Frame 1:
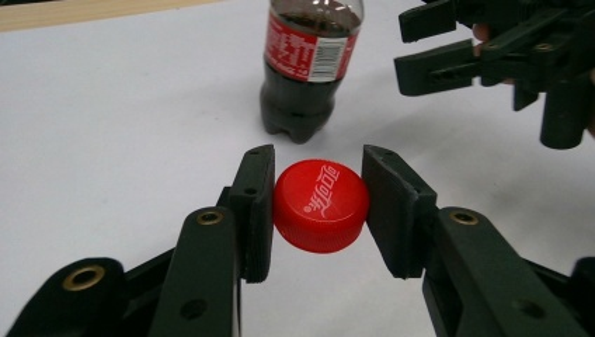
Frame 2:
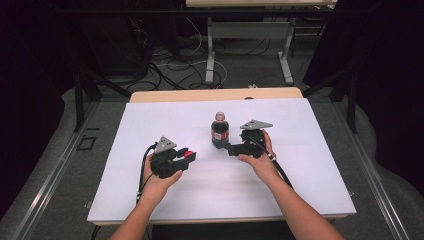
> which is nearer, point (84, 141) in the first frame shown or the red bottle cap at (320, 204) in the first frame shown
The red bottle cap at (320, 204) in the first frame shown, I think.
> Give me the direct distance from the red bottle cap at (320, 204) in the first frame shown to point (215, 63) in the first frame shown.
Best guess: 257 millimetres.
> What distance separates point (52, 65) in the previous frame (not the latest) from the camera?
About 265 millimetres.
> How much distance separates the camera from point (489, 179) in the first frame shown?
271 millimetres.
